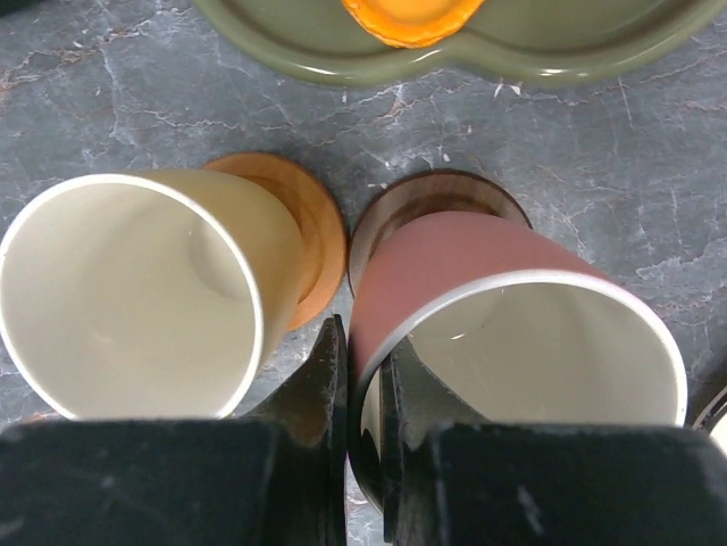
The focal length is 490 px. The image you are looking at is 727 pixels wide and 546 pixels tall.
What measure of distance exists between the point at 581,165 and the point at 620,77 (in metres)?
0.04

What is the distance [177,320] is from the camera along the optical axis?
8.09 inches

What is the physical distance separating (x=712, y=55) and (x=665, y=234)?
7.7 cm

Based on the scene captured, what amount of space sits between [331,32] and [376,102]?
35mm

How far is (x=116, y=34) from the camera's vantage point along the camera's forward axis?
226mm

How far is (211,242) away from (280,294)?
8.9 centimetres

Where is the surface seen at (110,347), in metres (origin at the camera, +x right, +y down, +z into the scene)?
(-0.087, 0.025, 0.169)

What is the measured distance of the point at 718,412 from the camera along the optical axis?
0.734 feet

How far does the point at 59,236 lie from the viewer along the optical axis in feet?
0.50

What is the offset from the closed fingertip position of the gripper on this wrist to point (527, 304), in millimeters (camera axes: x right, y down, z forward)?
(60, -6, 34)

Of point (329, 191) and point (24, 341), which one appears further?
point (329, 191)

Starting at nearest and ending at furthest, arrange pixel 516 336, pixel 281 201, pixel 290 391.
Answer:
pixel 290 391, pixel 516 336, pixel 281 201

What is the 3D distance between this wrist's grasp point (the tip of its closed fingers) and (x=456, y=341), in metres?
0.07

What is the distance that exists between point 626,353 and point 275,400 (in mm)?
96

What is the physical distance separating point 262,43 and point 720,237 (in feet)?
0.73

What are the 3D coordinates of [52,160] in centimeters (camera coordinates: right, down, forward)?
(-15.4, -5.5, 24.5)

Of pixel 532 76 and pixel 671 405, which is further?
pixel 532 76

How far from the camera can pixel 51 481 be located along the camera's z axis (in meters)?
0.03

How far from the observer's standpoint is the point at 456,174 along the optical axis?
0.22 meters

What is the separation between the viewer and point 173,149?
0.24 m

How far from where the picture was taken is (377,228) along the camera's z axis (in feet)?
0.77

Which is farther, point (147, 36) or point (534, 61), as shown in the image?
point (147, 36)

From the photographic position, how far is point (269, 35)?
20.9cm

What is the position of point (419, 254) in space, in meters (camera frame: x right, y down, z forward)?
(0.016, -0.005, 0.135)

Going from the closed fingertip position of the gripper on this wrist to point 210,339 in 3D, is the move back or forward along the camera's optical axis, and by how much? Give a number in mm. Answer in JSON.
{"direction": "forward", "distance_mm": 56}

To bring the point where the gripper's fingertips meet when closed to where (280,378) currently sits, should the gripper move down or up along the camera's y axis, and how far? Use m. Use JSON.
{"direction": "down", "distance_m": 0.039}

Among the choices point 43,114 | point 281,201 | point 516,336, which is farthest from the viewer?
point 43,114
